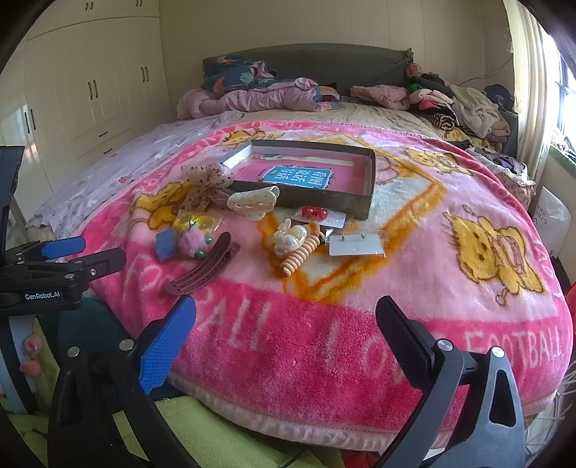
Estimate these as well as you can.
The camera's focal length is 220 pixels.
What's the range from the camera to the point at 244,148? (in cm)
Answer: Approx. 50.5 cm
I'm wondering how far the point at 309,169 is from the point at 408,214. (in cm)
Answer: Approx. 22.3 cm
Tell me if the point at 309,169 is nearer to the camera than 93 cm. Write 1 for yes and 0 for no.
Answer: 1
